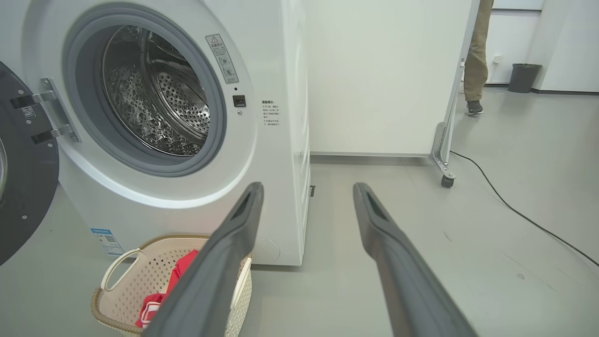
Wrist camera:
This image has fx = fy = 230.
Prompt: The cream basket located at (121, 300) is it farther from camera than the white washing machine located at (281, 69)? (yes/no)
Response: yes

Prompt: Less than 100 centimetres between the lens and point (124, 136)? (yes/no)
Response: yes

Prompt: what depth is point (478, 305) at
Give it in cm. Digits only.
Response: 50.4

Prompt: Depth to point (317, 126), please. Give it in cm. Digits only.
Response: 102.0

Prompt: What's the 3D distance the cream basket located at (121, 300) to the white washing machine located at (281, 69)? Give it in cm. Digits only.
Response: 54.1

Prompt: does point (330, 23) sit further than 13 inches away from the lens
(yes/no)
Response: yes

